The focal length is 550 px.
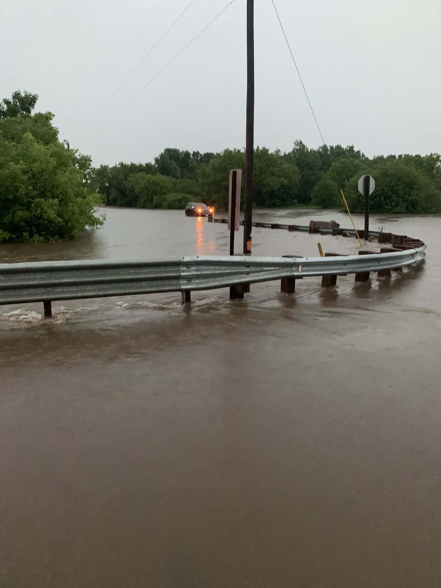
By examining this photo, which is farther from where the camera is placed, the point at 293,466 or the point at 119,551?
the point at 293,466

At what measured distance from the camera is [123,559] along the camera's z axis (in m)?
2.63

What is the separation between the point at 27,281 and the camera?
6.94m

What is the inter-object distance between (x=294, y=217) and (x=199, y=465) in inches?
2248

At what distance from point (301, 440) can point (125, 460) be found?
1.24m

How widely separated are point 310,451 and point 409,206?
66.4 metres

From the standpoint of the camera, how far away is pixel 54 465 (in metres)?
3.53

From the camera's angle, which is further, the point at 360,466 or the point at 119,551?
the point at 360,466

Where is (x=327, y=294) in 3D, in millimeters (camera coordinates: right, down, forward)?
(1923, 4, 9898)

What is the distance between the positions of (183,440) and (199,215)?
53089 millimetres

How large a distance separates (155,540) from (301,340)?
13.5 feet

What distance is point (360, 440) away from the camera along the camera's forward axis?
3900mm

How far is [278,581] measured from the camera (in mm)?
2492

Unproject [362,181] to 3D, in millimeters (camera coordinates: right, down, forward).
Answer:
(5264, -4191, 20359)

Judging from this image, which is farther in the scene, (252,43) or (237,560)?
(252,43)

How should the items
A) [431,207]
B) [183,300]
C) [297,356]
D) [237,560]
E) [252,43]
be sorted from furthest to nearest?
[431,207], [252,43], [183,300], [297,356], [237,560]

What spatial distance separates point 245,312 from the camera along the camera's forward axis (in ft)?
27.2

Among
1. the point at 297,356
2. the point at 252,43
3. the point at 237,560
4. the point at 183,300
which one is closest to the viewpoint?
the point at 237,560

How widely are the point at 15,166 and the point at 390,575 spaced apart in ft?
74.8

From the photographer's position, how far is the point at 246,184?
19.3m

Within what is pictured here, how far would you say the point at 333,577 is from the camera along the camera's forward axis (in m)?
2.52

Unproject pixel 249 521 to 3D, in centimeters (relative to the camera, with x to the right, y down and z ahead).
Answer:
(15, 121, 293)

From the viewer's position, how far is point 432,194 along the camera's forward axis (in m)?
65.5
